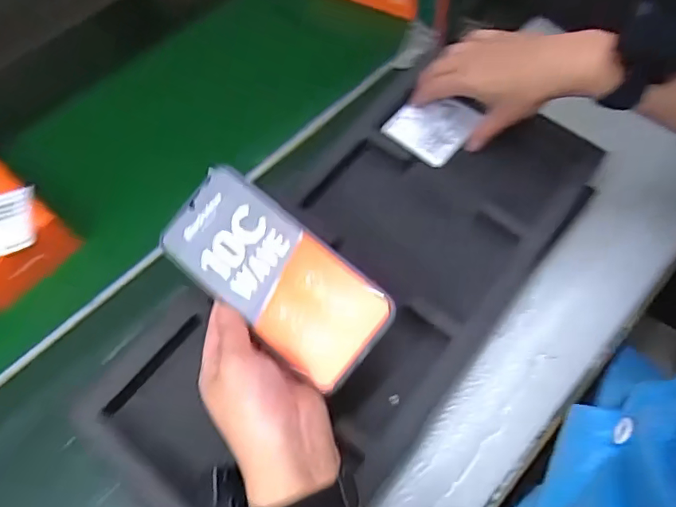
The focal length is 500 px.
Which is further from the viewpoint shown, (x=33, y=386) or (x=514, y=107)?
(x=33, y=386)

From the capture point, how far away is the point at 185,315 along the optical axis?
0.43 metres

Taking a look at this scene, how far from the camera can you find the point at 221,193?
0.38 metres

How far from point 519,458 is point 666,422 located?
0.17m

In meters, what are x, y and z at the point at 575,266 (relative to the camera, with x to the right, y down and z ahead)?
(0.236, 0.013, 0.485)

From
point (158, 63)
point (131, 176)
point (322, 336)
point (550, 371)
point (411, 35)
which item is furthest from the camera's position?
point (131, 176)

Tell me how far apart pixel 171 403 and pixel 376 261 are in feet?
0.67

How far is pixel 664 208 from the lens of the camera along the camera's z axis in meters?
0.49

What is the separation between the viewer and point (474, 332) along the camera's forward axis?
416mm

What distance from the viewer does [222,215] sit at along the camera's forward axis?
376 mm

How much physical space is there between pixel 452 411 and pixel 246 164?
71.6 centimetres

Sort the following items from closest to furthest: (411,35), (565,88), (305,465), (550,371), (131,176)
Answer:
(305,465), (565,88), (550,371), (411,35), (131,176)

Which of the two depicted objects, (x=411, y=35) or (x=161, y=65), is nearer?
(x=411, y=35)

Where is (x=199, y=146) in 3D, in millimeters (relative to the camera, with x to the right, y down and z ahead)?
(-262, -204, 969)

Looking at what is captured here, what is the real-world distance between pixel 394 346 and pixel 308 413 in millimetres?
131

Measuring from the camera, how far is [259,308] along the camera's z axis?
1.171 ft

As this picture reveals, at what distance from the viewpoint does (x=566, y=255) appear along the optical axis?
0.49 metres

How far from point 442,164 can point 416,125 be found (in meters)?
0.05

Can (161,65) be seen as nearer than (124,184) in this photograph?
Yes

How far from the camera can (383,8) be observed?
694mm

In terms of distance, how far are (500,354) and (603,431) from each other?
0.385 ft

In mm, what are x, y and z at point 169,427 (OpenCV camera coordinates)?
(-132, 137, 405)

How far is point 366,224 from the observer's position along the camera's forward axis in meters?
0.46
